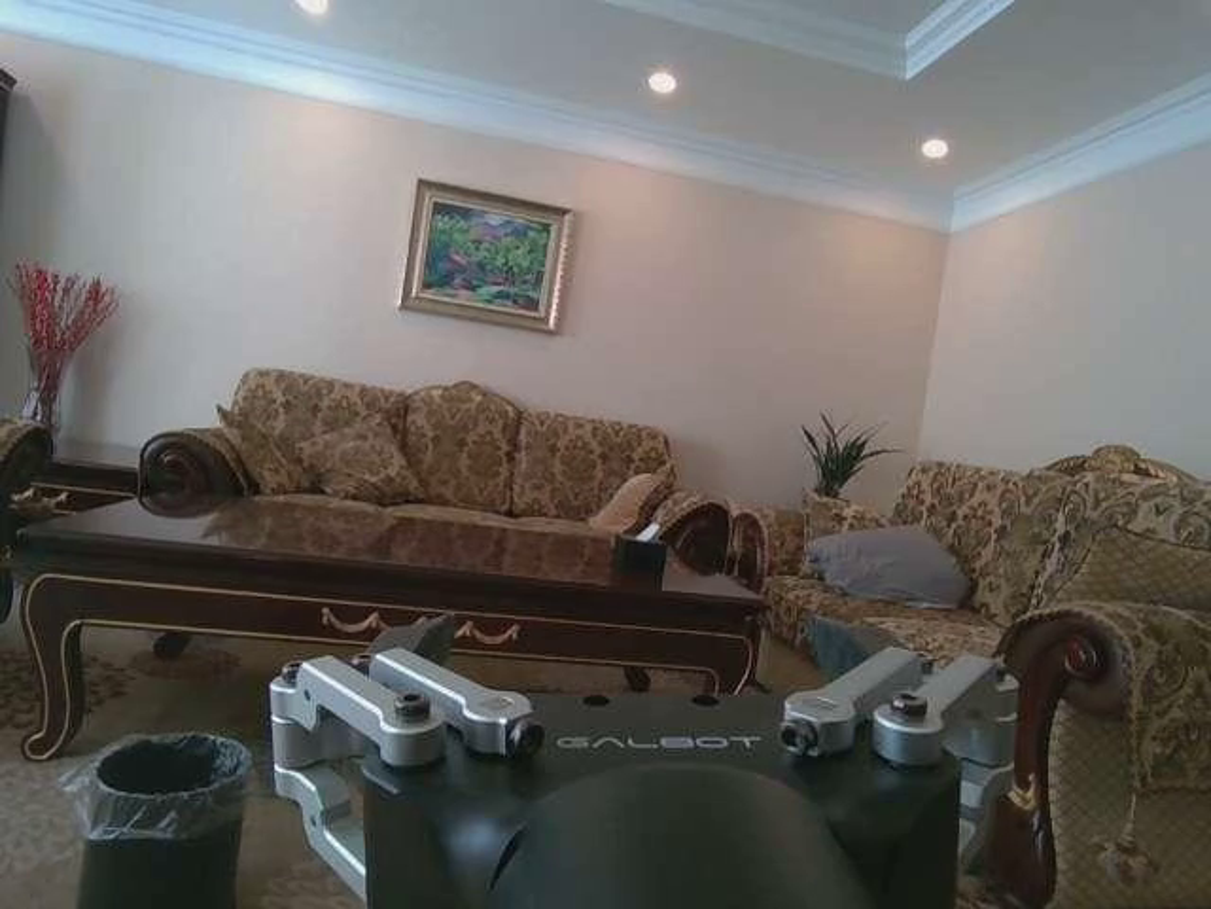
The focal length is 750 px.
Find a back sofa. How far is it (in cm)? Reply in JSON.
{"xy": [426, 457], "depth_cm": 344.5}
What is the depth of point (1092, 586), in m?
1.584
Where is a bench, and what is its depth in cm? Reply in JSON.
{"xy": [381, 569], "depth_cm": 168.8}
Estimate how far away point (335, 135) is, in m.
3.596
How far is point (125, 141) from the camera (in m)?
3.414
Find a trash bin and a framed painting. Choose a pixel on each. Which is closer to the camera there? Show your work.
Trash bin: pixel (159, 817), depth ≈ 106.2 cm
Framed painting: pixel (485, 258), depth ≈ 376.2 cm
Compare the depths: 106.2 < 376.2
Closer to the camera: trash bin
